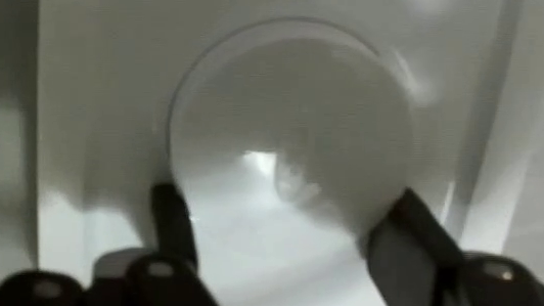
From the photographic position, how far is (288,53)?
176 millimetres

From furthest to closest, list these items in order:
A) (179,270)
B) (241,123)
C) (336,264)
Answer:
1. (336,264)
2. (241,123)
3. (179,270)

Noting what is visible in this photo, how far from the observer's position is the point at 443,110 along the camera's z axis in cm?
20.0

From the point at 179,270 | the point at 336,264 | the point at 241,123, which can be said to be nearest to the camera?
the point at 179,270

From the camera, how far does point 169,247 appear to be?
144 mm

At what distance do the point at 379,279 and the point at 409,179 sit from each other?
0.127ft

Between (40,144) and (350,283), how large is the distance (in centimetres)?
8.9

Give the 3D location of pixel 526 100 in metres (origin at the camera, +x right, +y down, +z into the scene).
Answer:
(0.063, -0.013, 0.202)

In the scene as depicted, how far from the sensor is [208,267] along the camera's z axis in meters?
0.196

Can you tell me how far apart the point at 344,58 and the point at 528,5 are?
0.049 m

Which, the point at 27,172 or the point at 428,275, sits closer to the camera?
the point at 428,275

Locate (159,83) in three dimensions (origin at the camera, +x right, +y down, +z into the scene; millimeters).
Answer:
(-28, -17, 185)

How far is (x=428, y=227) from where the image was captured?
15.2cm

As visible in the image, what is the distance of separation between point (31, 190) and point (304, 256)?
0.077 meters

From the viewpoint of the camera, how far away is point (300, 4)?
0.186 m

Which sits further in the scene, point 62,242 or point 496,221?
point 496,221

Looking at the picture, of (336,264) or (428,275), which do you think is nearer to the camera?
(428,275)

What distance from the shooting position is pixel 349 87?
179mm

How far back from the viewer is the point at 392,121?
18.4 cm

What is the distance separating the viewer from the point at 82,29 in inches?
6.86

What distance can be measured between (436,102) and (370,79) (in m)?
0.028

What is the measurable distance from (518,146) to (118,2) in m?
0.109

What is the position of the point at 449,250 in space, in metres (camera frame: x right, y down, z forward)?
(0.032, 0.018, 0.144)
